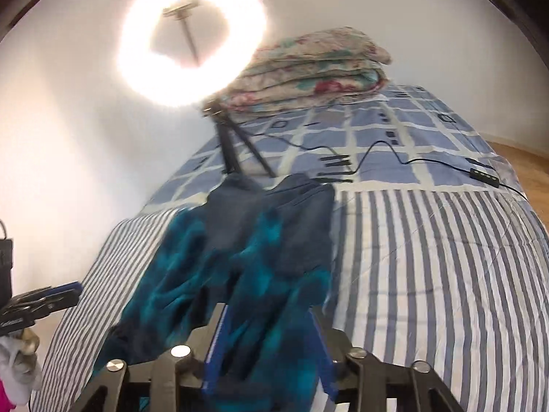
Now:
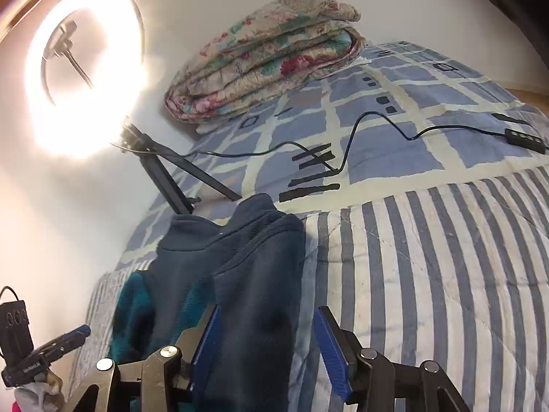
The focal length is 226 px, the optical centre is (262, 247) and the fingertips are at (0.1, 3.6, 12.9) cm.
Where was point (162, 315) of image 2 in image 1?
[215, 241]
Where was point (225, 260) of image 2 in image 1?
[280, 203]
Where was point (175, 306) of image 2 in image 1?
[234, 232]
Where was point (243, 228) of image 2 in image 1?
[296, 188]
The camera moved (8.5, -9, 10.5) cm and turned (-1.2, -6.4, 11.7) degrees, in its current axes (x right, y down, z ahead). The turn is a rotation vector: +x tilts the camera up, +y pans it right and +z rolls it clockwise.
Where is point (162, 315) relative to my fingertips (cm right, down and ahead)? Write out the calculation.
In image 1: (215, 241)
Lens distortion: too large to triangulate
Depth by eye ≈ 23.7 cm
Right of the camera ≈ -11.7 cm
Down from the camera ≈ 7.9 cm
From the fingertips = (right, down, depth) - fingertips = (-11.7, 7.9, 23.7) - (0.1, 3.6, 12.9) = (-11.8, 4.3, 10.8) cm
Would closing now pinch that exact spot? no
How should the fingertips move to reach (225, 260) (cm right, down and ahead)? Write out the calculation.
In image 1: (280, 203)
Lens distortion: small
Without the rotation = (280, 203) rotated by (1.2, 6.4, -11.7) degrees = (296, 192)
Shift in x = 296 - 225 = 71 px
Pixels from centre = 296 - 262 = 34 px
Depth = (focal length · move right - pixels from centre · move ahead) / shift = (226 · 8.5 - 34 · 10.5) / 71 = (1921 - 357) / 71 = 1564 / 71 = 22.0 cm
Right of the camera = (x - centre x) · depth / focal length = (225 - 262) · 22.0 / 226 = -3.6 cm
Down from the camera = (y - centre y) · depth / focal length = (260 - 247) · 22.0 / 226 = 1.3 cm
From the fingertips = (right, down, depth) - fingertips = (-3.6, 1.3, 22.0) - (0.1, 3.6, 12.9) = (-3.7, -2.3, 9.1) cm
Would closing now pinch that exact spot? no
